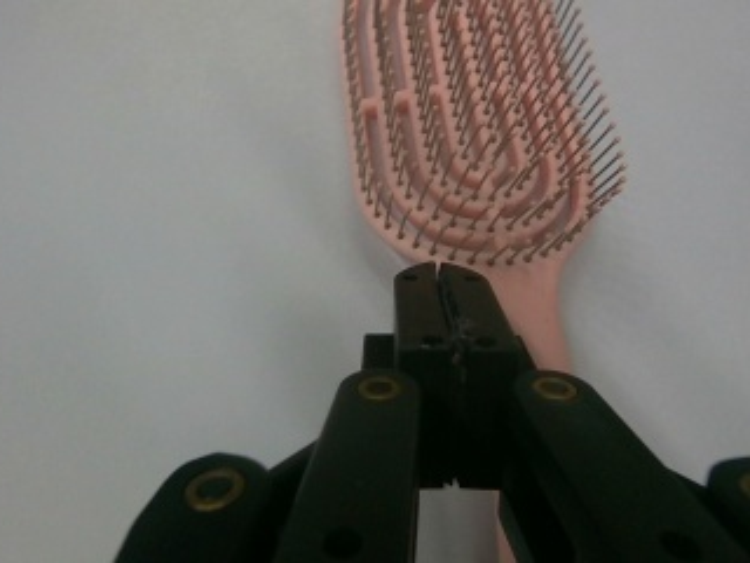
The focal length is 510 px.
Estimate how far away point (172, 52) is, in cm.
16.4
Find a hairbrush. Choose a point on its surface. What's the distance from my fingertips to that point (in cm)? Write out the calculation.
Where the fingertips would meet: pixel (425, 320), depth ~ 11.2 cm
Hairbrush: pixel (488, 158), depth ~ 12.9 cm
Forward = object depth - fingertip depth = 12.9 - 11.2 = 1.7 cm
Right of the fingertips ~ 1.7 cm
Down from the fingertips ~ -4.0 cm
Straight-line distance = sqrt(forward**2 + right**2 + down**2) = sqrt(1.7**2 + 1.7**2 + (-4.0)**2) = 4.7 cm
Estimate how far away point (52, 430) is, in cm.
13.4
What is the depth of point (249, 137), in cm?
15.8
